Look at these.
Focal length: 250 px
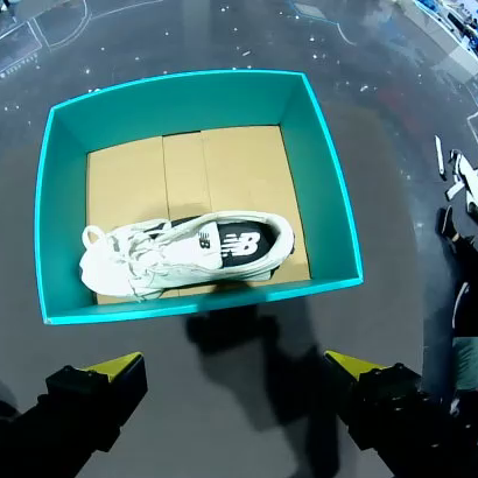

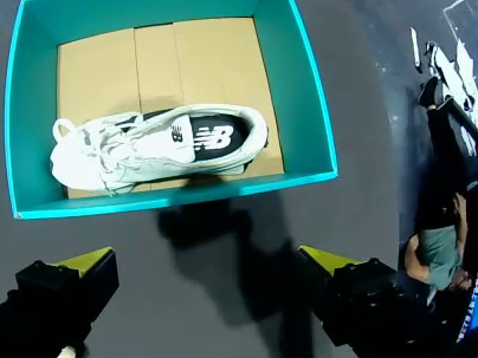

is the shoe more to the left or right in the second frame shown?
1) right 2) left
2)
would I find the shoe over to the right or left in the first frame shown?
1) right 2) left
1)
